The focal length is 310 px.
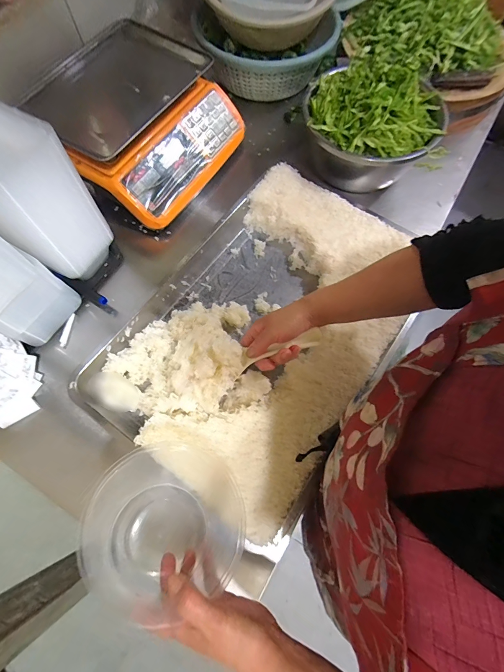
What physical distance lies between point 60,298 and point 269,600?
1.105 meters

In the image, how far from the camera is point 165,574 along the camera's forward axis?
1.174ft

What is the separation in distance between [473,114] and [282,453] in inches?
35.01

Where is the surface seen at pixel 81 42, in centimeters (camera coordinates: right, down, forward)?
(-34.7, -60.1, 64.2)

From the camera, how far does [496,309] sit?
0.684 ft

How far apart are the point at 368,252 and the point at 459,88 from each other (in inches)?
19.25

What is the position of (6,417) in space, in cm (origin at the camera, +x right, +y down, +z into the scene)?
(-38.9, 13.0, 49.9)

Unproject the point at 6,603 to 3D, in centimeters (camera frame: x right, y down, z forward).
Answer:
(-21.5, 23.5, 27.6)

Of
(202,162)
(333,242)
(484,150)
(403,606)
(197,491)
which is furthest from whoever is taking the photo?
(484,150)

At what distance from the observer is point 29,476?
49.1 centimetres

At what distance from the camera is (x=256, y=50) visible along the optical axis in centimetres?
75.5

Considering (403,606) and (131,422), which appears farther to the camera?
(131,422)

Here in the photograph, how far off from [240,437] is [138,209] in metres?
0.457

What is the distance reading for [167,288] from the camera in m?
0.559

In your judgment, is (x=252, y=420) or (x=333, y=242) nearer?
(x=252, y=420)

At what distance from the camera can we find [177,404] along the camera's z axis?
0.478 meters

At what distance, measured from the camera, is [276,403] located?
48.7cm

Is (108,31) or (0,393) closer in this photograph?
(0,393)

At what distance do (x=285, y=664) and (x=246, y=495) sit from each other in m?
0.178

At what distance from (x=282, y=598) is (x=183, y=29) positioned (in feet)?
5.396

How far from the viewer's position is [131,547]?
1.225 feet

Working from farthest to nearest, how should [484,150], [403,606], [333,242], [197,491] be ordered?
[484,150]
[333,242]
[197,491]
[403,606]

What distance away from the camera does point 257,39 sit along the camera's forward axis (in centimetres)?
72.3
